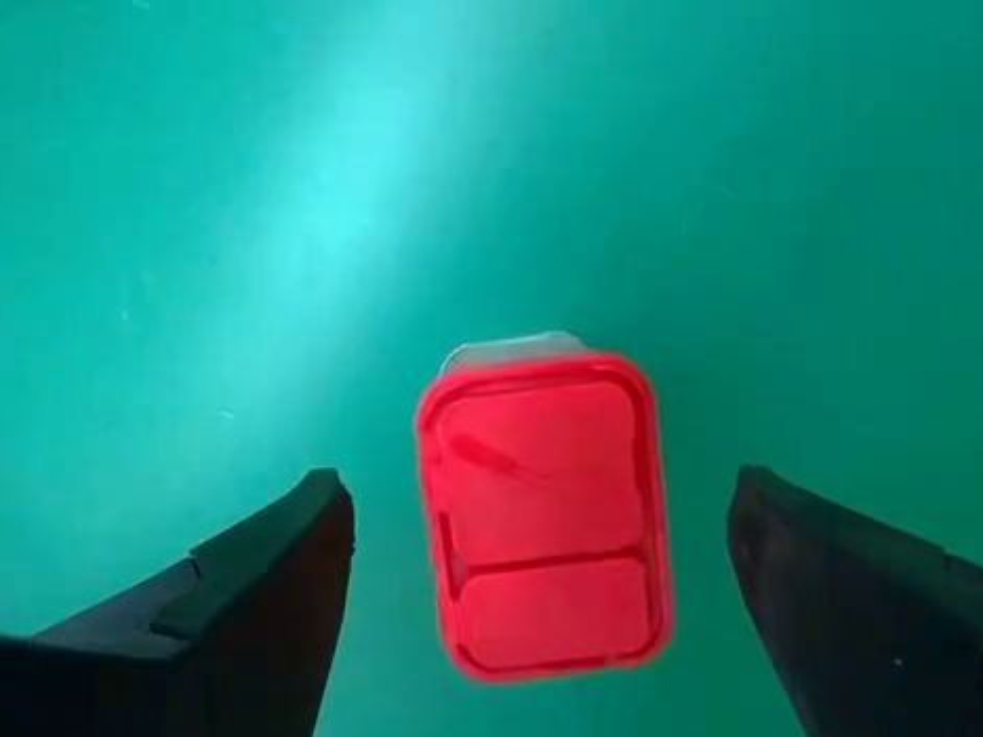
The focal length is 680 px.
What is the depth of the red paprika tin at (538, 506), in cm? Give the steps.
Physical size ≈ 5.0 cm
Edge pixels: (428, 520), (664, 492)
Size in the image = √((664 - 428)² + (520 - 492)²) = 238 px
Distance = focal length · physical size / size in the image = 680 · 5.0 / 238 = 14.3 cm
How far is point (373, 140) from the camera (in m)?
0.22
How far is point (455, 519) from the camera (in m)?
0.14
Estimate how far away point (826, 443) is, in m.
0.24
